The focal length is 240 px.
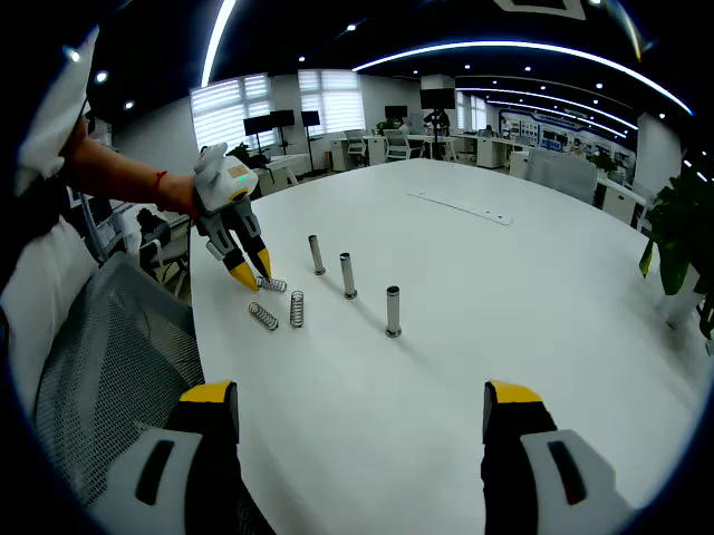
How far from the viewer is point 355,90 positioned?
169.76 inches

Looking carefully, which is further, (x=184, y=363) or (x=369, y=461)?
(x=184, y=363)

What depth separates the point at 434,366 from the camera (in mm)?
204

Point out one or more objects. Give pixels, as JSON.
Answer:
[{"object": "mesh office chair", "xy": [102, 369]}]

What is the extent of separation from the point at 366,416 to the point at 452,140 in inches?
178.76

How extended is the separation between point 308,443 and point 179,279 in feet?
7.589

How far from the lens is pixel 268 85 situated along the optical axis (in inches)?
128.28

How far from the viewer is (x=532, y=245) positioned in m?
0.358

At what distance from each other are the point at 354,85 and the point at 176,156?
4197mm

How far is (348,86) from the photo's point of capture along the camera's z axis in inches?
164.39

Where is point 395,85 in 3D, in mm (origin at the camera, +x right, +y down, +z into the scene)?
(910, -5136, 4734)

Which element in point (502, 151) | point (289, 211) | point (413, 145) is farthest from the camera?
point (502, 151)

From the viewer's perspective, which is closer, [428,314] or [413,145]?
[428,314]

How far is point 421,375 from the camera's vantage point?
0.199 meters

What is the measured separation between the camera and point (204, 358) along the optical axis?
0.228m

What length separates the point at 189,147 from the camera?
9.665ft

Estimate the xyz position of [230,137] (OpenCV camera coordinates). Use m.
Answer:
(-2.488, -2.630, 3.381)

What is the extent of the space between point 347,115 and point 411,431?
585.6 centimetres
